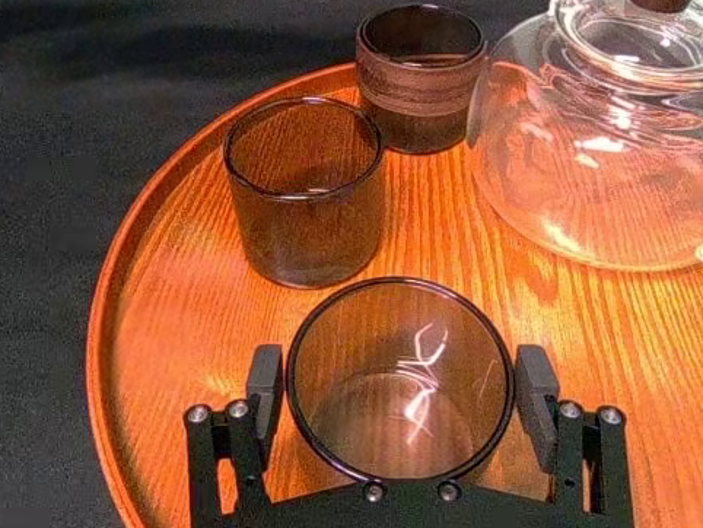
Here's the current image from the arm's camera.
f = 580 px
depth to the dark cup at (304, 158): 28.3 cm
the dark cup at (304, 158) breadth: 6.1 cm
